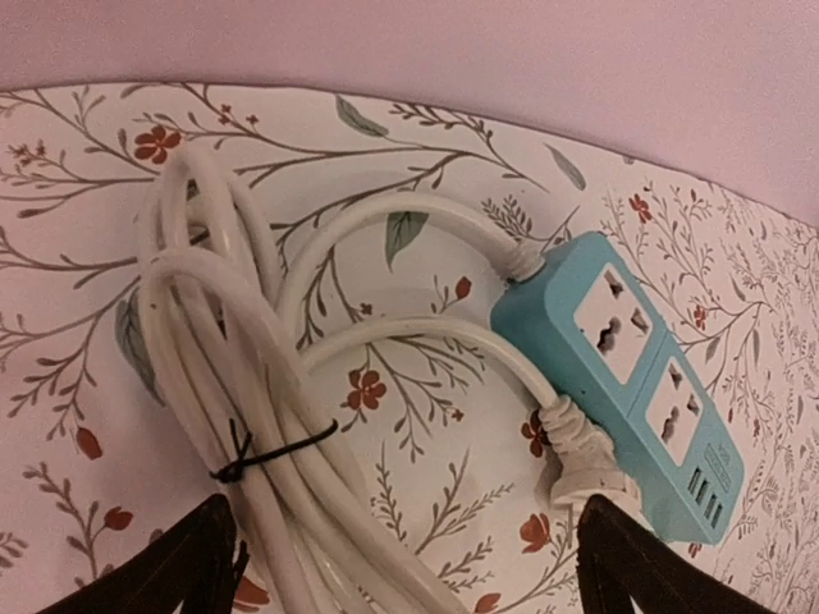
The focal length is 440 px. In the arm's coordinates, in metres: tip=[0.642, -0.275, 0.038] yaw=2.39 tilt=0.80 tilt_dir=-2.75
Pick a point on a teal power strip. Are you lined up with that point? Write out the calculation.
Teal power strip: pixel (581, 319)
Going straight down, the gripper lands at: (360, 501)
Error right in the image ≈ 0.066 m
Error up in the image ≈ 0.058 m
Image right, in the arm's axes = (cos(yaw), sin(yaw)) = (cos(2.39), sin(2.39)) = (-0.731, 0.683)
Image up, in the arm's axes = (-sin(yaw), cos(yaw)) = (-0.683, -0.731)
Move = error right * image right + error up * image up = 0.066 * (-0.731, 0.683) + 0.058 * (-0.683, -0.731) = (-0.088, 0.003) m
New position = tip + move = (0.642, -0.275) + (-0.088, 0.003) = (0.554, -0.272) m
Distance to move = sqrt((-0.088)^2 + 0.003^2) = 0.088 m
Lined up (within 0.02 m)? 0.088 >= 0.02, so no
